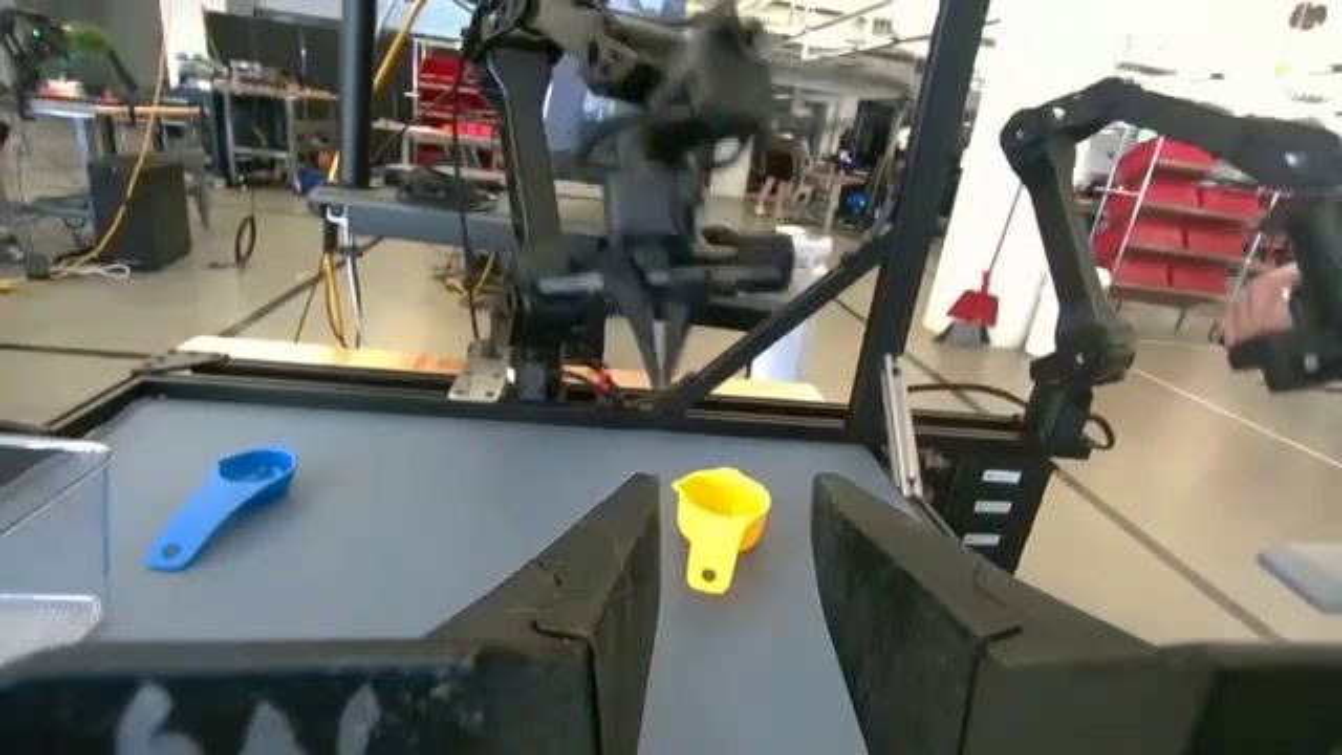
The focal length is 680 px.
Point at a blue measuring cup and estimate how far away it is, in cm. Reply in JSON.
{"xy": [248, 481], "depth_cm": 50.7}
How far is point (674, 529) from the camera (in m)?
0.552
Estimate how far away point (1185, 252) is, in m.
4.605
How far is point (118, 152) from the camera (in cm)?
374.8
